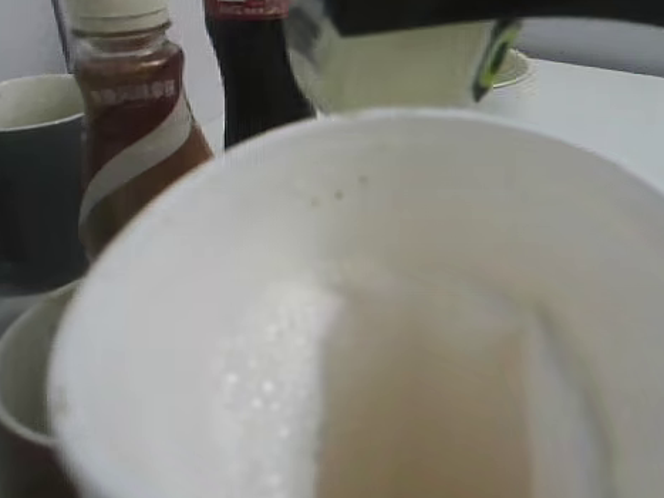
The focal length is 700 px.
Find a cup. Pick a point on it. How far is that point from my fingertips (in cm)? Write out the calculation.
Where the fingertips would meet: at (418, 417), depth ~ 12.0 cm
Cup: at (14, 131), depth ~ 31.3 cm
Forward = object depth - fingertip depth = 31.3 - 12.0 = 19.3 cm
Right of the fingertips ~ -17.4 cm
Down from the fingertips ~ -7.0 cm
Total distance = sqrt(forward**2 + right**2 + down**2) = sqrt(19.3**2 + (-17.4)**2 + (-7.0)**2) = 26.9 cm
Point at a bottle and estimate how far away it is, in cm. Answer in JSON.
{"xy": [144, 141], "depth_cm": 24.5}
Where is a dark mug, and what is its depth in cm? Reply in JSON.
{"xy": [34, 490], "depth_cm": 16.1}
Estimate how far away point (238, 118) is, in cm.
41.5
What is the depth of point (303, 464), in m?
0.100
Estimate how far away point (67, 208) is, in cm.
33.2
